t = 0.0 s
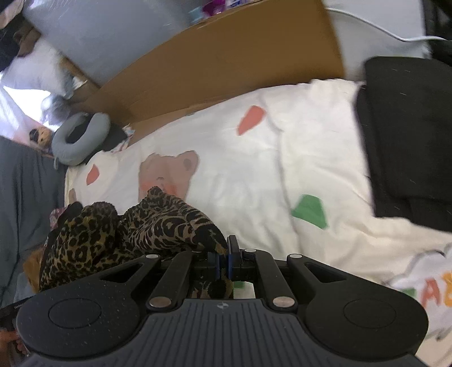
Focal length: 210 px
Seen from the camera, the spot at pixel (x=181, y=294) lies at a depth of 2.4 inches.
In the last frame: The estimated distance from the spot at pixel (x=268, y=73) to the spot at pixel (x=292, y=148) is 7.8 inches.
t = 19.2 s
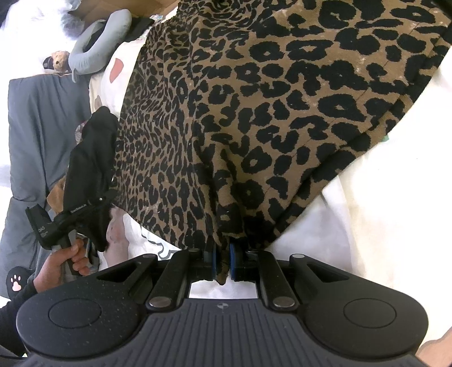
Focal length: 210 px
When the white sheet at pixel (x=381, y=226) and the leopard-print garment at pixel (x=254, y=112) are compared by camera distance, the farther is the leopard-print garment.
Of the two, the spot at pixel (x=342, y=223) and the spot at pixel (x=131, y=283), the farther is the spot at pixel (x=342, y=223).
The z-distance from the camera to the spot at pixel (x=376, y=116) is 3.6 inches.
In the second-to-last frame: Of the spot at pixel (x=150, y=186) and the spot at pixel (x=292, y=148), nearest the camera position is the spot at pixel (x=292, y=148).
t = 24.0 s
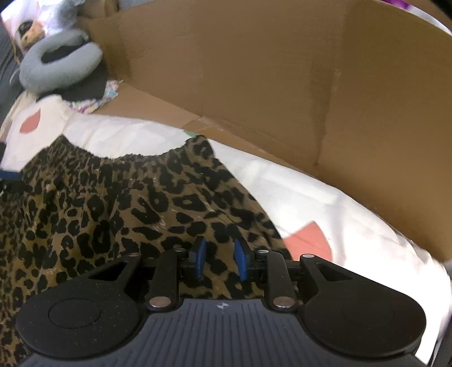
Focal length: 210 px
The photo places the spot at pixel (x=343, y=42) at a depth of 4.4 inches.
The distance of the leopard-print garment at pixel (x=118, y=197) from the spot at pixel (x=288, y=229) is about 6.9 inches.
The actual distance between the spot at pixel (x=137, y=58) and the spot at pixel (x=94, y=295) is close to 19.4 inches.
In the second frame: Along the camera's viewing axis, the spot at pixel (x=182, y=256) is 3.4 inches out.
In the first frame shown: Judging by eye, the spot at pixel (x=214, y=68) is 16.7 inches from the camera.
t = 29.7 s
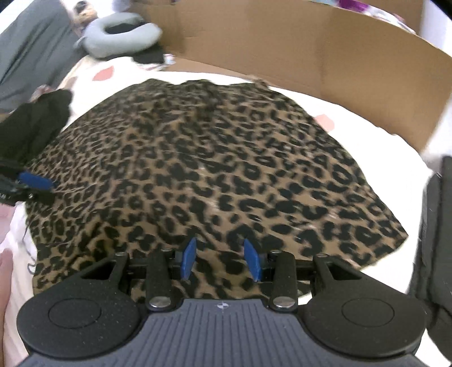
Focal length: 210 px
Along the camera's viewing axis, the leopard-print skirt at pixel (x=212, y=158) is 10.5 inches out.
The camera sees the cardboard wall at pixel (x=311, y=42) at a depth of 12.0 inches.
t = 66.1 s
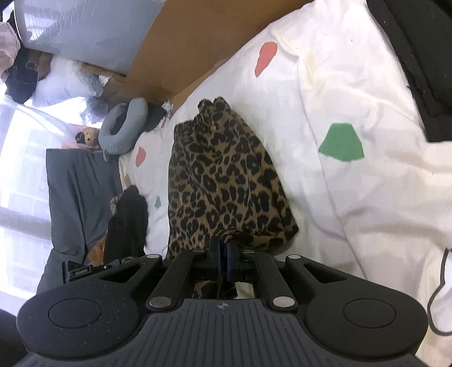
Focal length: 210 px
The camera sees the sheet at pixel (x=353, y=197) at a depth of 6.1 inches.
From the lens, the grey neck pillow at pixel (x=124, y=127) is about 28.7 inches away.
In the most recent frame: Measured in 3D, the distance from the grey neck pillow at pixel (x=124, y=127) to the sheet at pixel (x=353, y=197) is 31.8 inches.
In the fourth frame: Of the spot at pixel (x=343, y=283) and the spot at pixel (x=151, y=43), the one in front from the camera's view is the spot at pixel (x=343, y=283).
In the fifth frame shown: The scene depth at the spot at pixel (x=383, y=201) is 5.2 inches.
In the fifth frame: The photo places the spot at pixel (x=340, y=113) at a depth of 7.0 inches.
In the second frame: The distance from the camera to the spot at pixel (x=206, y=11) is 8.3 inches.
